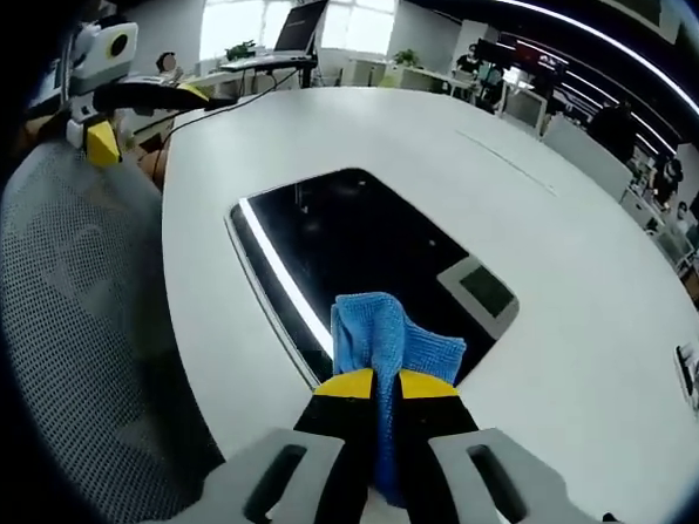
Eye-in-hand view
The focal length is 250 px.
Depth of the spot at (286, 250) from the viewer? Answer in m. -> 0.181
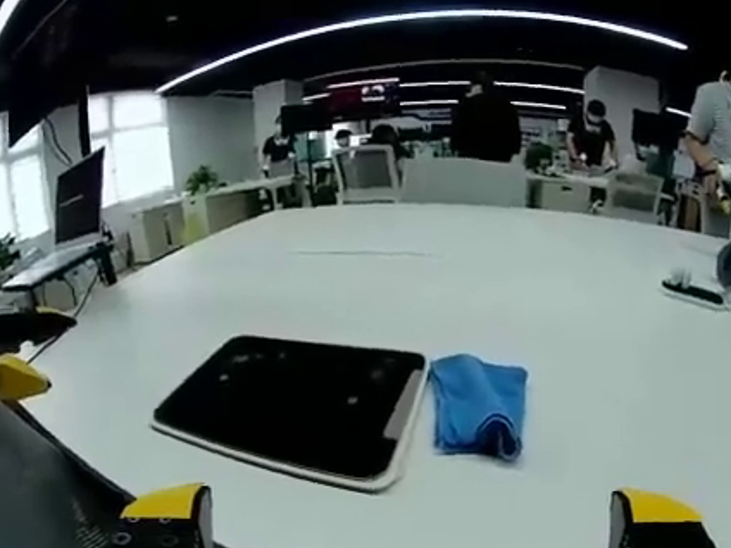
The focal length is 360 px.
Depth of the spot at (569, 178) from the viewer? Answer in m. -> 2.598
